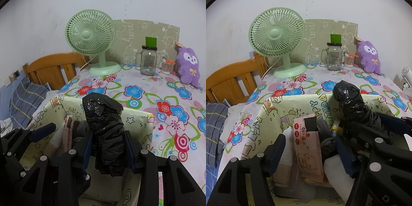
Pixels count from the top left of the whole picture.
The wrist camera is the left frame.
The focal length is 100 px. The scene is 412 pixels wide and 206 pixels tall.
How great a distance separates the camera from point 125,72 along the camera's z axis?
463 millimetres

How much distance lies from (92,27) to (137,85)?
11.21 inches

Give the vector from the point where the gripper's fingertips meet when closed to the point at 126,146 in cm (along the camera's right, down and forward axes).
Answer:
(1.6, 0.0, -3.7)

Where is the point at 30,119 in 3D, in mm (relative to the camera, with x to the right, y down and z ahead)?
(-609, 131, 644)

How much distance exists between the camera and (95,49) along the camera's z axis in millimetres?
361

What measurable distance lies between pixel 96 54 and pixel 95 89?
0.531 feet

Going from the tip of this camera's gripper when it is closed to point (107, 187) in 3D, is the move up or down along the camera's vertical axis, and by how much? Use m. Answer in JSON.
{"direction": "down", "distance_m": 0.109}

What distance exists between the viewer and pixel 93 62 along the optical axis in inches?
24.55

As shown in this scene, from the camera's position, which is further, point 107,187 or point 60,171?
point 107,187

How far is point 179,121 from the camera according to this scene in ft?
0.679

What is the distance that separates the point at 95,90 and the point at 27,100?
0.756 metres

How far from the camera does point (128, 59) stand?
21.12 inches

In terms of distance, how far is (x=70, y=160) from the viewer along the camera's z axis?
64 millimetres

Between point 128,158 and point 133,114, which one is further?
point 133,114

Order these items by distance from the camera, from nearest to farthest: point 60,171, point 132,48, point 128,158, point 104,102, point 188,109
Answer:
1. point 60,171
2. point 128,158
3. point 104,102
4. point 188,109
5. point 132,48

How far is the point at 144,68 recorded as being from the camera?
15.73 inches

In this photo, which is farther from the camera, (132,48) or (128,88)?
(132,48)

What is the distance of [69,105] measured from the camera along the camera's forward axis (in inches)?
7.47

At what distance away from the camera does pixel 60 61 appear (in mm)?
667

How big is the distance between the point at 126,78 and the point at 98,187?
15.99 inches

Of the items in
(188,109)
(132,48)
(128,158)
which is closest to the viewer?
(128,158)

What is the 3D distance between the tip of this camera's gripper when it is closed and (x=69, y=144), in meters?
0.064

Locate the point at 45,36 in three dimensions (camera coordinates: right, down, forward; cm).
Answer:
(-49.0, -56.8, 57.0)

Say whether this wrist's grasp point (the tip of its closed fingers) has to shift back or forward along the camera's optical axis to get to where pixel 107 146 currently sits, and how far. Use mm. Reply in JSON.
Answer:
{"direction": "back", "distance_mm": 33}

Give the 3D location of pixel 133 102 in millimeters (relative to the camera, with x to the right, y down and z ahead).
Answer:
(92, -1, 292)

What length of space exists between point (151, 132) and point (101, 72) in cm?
40.5

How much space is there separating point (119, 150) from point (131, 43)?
21.93 inches
